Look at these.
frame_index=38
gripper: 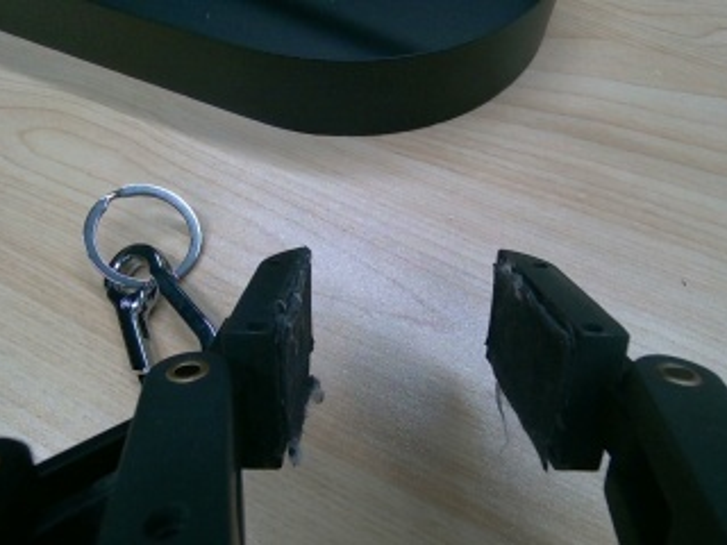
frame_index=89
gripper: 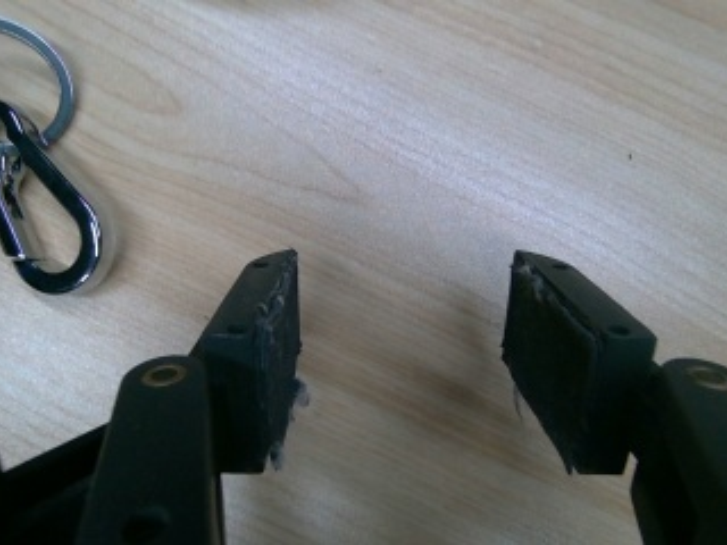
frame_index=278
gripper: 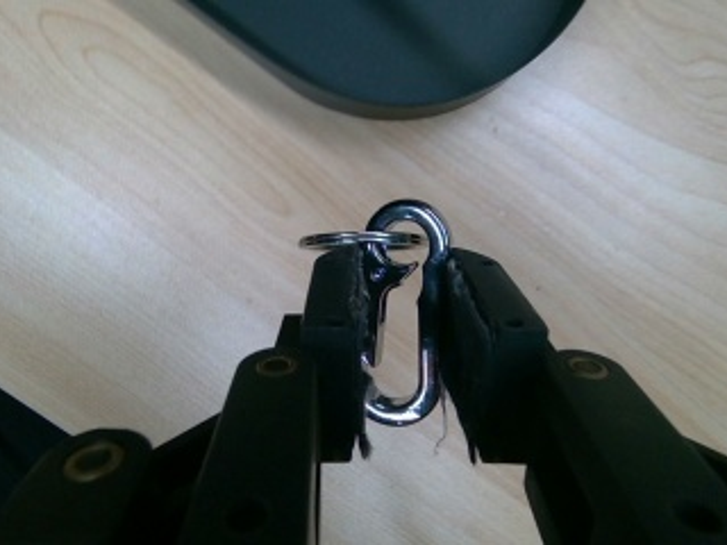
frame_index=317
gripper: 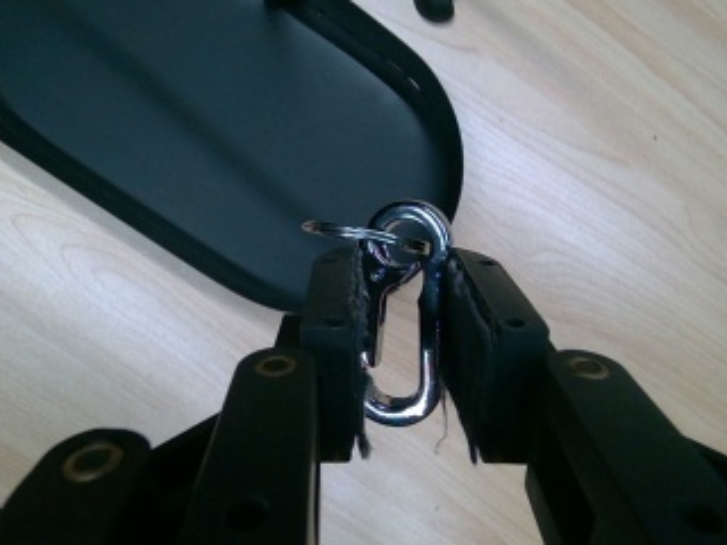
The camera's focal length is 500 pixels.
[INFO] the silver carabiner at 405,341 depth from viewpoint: 28.3 cm.
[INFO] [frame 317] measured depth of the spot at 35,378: 26.8 cm.
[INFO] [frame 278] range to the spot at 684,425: 22.2 cm.
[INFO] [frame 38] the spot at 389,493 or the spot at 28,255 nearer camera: The spot at 389,493.
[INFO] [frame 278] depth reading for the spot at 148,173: 20.2 cm.
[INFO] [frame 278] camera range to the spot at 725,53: 20.4 cm.
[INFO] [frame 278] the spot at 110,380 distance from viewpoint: 21.0 cm.
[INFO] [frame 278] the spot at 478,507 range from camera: 22.3 cm.
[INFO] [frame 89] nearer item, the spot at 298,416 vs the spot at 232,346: The spot at 232,346.
